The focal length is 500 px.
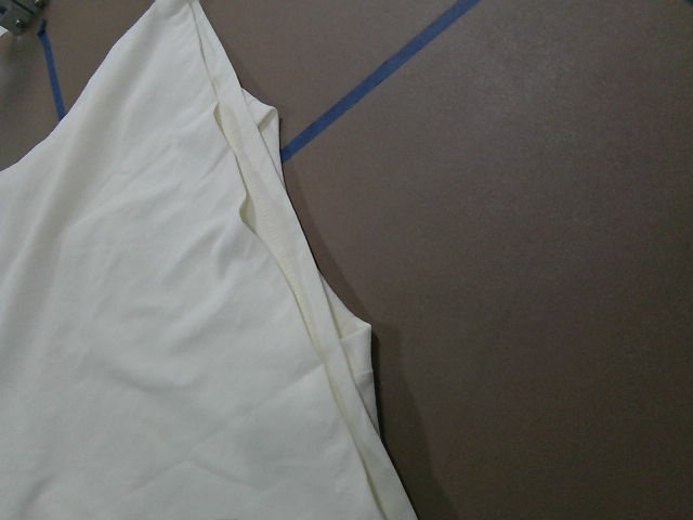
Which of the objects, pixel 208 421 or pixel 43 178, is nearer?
pixel 208 421

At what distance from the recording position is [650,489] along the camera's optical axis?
0.629 feet

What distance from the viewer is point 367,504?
0.789 feet

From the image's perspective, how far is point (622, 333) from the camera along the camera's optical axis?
209mm

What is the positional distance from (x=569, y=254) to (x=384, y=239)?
0.093m

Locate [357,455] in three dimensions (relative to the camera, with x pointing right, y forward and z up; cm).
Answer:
(0.5, 24.7, -9.7)

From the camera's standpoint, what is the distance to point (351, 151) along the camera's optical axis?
11.82 inches

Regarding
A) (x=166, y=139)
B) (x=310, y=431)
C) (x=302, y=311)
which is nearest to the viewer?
(x=310, y=431)

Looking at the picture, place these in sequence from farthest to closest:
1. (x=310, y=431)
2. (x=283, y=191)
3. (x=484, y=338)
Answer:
1. (x=283, y=191)
2. (x=310, y=431)
3. (x=484, y=338)

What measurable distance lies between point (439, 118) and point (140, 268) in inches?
9.06

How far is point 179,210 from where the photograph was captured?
0.358 meters

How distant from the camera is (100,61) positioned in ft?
1.520

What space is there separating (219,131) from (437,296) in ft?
0.668

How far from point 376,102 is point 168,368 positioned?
0.694 feet

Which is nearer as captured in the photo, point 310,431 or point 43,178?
point 310,431

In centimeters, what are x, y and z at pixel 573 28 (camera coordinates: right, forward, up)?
(11.4, 25.2, 11.6)

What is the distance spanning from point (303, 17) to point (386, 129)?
0.121m

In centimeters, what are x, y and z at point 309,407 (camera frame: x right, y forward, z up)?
(-2.1, 26.7, -8.0)

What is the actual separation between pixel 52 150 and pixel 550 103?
0.432 meters

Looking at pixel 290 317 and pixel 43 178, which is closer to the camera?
pixel 290 317

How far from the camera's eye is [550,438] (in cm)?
21.3

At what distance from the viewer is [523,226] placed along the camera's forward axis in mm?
240

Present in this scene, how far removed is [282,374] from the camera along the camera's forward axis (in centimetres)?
27.9
